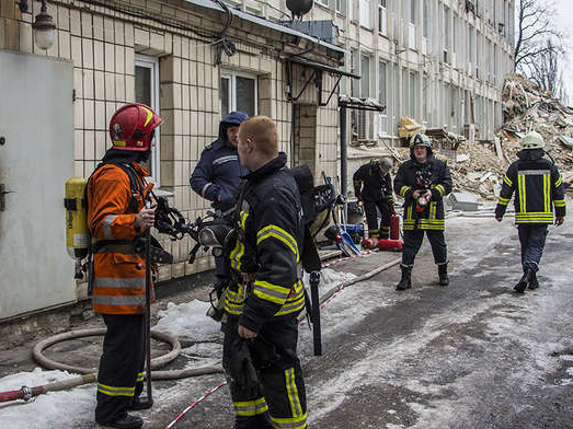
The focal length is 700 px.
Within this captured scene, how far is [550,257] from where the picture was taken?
38.2 feet

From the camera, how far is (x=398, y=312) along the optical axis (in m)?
7.90

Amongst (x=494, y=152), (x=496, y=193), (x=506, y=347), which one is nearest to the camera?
(x=506, y=347)

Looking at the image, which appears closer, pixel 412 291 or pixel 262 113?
pixel 412 291

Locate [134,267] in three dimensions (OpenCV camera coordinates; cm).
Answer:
(-98, 34, 446)

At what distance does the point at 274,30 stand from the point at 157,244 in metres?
6.51

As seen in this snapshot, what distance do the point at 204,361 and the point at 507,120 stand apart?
39695 millimetres

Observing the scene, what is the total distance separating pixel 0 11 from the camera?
6288mm

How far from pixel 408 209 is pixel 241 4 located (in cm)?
617

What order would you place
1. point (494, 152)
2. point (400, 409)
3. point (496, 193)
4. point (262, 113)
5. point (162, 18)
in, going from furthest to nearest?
point (494, 152)
point (496, 193)
point (262, 113)
point (162, 18)
point (400, 409)

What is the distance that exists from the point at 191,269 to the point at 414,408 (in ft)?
15.6

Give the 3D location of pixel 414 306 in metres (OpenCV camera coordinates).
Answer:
(1.49, 1.08, 8.17)

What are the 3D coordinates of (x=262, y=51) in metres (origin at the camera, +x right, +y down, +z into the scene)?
(-0.36, -2.46, 10.54)

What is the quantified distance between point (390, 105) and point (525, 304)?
18400mm

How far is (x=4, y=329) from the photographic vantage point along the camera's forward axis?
639cm

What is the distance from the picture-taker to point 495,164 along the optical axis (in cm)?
2963

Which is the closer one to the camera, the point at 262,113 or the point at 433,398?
the point at 433,398

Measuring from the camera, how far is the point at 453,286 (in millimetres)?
9363

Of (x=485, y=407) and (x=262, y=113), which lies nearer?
(x=485, y=407)

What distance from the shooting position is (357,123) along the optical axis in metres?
23.2

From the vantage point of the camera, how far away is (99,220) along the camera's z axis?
4.30 metres

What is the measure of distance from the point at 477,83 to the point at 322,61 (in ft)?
87.0

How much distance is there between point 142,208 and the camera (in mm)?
4523
